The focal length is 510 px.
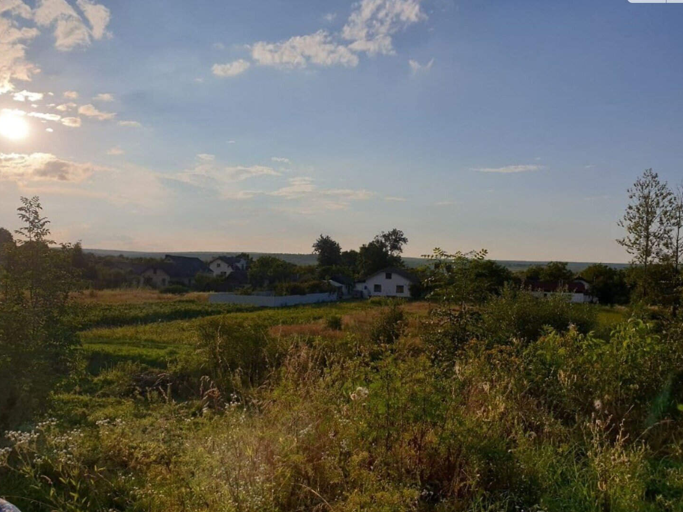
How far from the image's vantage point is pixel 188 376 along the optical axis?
9.87m

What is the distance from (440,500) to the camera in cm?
341

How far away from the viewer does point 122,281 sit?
55243 millimetres

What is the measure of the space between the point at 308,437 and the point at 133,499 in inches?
60.7

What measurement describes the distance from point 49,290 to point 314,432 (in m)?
4.70

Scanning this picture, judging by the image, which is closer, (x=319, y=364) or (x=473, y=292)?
(x=319, y=364)

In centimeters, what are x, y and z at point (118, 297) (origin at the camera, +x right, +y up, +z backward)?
(-1571, -297, -3594)

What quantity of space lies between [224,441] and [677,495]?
311cm

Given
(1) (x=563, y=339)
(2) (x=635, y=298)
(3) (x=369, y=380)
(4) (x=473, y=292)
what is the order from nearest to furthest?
(3) (x=369, y=380), (1) (x=563, y=339), (4) (x=473, y=292), (2) (x=635, y=298)

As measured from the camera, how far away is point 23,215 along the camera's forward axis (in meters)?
6.71

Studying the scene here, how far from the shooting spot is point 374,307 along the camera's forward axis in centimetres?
3289

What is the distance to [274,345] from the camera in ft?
33.7

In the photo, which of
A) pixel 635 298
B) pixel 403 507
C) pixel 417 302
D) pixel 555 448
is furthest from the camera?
pixel 417 302

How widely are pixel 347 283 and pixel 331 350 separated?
51.8m

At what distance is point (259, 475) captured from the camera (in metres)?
3.21

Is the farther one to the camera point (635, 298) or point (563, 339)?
point (635, 298)

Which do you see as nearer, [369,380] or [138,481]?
[138,481]

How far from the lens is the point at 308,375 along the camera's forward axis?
5.17 m

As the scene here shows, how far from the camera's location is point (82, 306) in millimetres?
6920

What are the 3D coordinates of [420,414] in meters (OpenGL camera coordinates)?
(0.56, -1.14, -3.68)

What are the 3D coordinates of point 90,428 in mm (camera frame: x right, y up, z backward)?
(-2997, -2061, -6061)

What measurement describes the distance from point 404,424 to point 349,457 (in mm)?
483

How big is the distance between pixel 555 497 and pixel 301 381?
7.82ft
